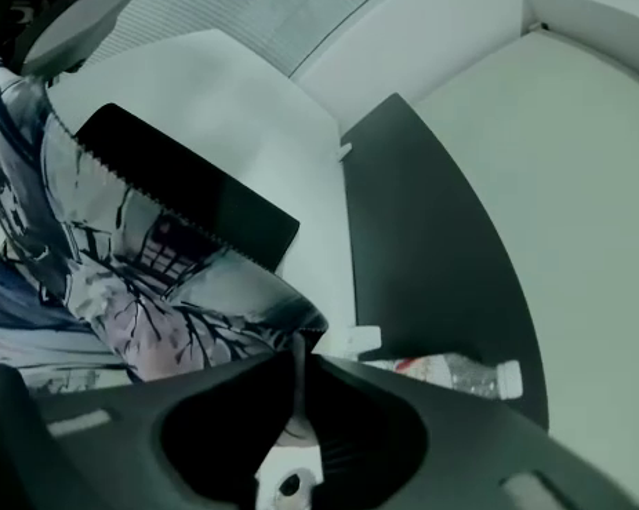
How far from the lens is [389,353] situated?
275 millimetres

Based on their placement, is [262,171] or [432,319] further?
[262,171]

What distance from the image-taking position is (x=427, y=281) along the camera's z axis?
282mm

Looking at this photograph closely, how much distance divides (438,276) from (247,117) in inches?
17.07

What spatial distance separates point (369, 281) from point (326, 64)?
0.83 m

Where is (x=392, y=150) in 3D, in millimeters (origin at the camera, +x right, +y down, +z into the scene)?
(173, -240, 444)

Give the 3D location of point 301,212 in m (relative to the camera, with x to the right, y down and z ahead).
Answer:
(-0.031, -0.074, 0.361)

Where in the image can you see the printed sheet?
[133,284]

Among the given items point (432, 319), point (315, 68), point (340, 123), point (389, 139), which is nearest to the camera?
point (432, 319)

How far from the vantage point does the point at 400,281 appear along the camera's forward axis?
1.028 feet

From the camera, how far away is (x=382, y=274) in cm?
34.5

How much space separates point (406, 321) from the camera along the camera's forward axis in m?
0.28

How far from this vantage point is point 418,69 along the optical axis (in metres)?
0.62

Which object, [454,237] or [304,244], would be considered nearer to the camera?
[454,237]

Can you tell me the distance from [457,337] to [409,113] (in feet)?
1.65

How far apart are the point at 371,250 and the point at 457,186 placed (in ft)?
0.60

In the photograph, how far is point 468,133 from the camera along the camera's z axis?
0.50 meters

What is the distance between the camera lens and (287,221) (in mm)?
325

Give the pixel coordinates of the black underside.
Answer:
[189,196]
